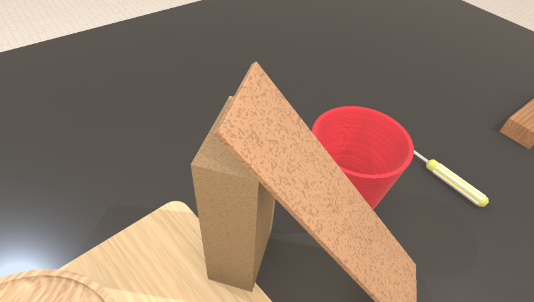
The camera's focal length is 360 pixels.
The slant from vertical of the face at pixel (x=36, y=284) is 63°.
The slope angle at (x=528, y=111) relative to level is 0°.
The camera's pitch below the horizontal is 47°.
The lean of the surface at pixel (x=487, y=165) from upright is 90°.
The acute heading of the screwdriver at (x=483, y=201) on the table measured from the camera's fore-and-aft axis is 41°.
